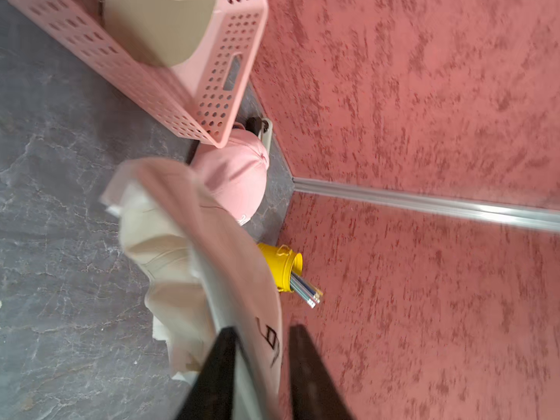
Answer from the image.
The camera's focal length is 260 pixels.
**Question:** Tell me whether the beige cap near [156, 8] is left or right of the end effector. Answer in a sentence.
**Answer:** Relative to the end effector, the beige cap near [156, 8] falls on the left.

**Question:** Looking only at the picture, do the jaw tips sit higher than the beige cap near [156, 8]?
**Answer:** No.

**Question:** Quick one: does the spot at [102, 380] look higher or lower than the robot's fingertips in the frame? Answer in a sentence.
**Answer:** The spot at [102, 380] is lower in the frame.

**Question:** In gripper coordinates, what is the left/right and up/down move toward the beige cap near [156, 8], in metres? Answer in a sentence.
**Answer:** The in-plane displacement from the gripper axis to the beige cap near [156, 8] amounts to 0.126 metres left and 0.131 metres up.

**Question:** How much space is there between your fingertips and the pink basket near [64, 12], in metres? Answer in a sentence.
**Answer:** Measured at the fingertips, my distance to the pink basket near [64, 12] is 0.268 metres.

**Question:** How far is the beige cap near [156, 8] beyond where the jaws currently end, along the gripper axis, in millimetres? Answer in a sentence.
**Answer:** Ignoring sideways offset, the beige cap near [156, 8] is ahead of the fingertips along the tool axis by 306 millimetres.

